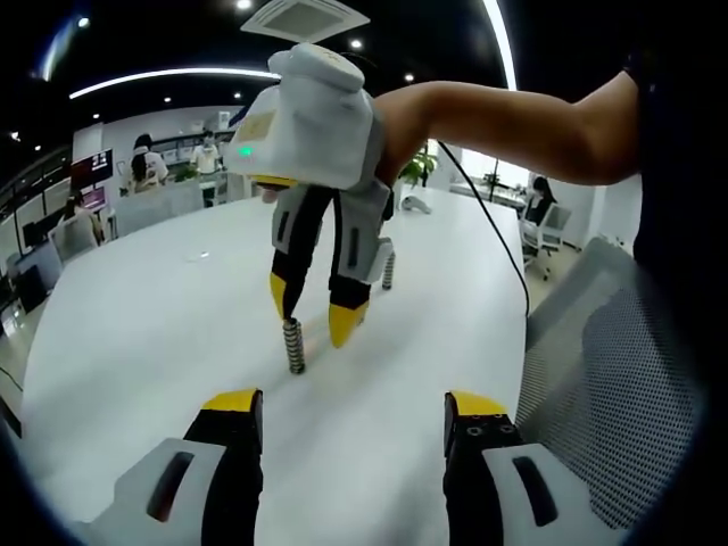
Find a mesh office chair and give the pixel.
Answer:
(614, 377)

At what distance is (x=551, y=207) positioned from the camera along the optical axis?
2050mm

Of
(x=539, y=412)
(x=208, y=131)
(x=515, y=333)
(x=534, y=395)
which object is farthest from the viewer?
(x=208, y=131)

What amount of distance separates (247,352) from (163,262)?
1.260 ft

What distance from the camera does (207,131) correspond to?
3497 mm

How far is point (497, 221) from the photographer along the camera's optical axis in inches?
36.39

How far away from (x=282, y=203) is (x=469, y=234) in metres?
0.643

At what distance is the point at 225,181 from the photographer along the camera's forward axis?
7.804 feet

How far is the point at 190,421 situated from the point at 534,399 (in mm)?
347

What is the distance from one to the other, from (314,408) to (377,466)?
0.070 meters

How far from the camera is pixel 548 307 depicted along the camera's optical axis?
26.6cm

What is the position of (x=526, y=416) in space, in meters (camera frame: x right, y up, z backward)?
(0.184, -0.150, -0.187)

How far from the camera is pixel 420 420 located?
16.9 cm

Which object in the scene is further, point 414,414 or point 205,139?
point 205,139

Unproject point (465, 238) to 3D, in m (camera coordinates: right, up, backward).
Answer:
(0.305, 0.125, -0.637)

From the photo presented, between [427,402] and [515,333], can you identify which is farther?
[515,333]

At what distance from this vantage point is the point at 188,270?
374 millimetres

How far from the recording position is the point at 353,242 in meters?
0.157
